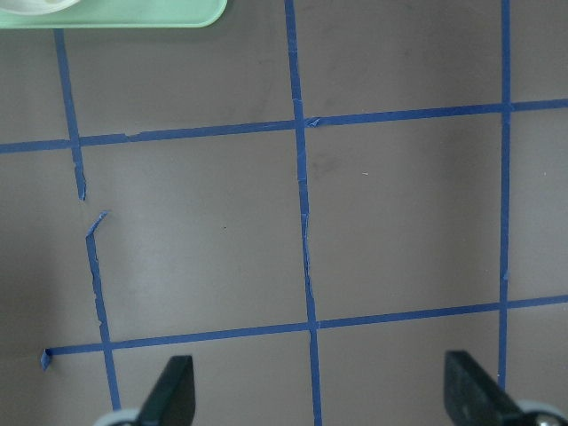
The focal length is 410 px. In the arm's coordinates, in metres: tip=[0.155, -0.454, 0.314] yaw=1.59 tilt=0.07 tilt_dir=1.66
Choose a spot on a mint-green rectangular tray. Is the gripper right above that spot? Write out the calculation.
Mint-green rectangular tray: pixel (90, 13)
Going straight down, the gripper lands at: (280, 237)
Error right in the image ≈ -0.190 m
Error up in the image ≈ 0.241 m
Image right, in the arm's axes = (cos(yaw), sin(yaw)) = (cos(1.59), sin(1.59)) = (-0.019, 1.000)
Image up, in the arm's axes = (-sin(yaw), cos(yaw)) = (-1.000, -0.019)
Move = error right × image right + error up × image up = -0.190 × (-0.019, 1.000) + 0.241 × (-1.000, -0.019) = (-0.237, -0.195) m
Goal = tip + move = (0.155, -0.454) + (-0.237, -0.195) = (-0.082, -0.649) m
Length of the move = √((-0.237)² + (-0.195)²) = 0.307 m
Lined up (within 0.02 m)? 0.307 ≥ 0.02, so no
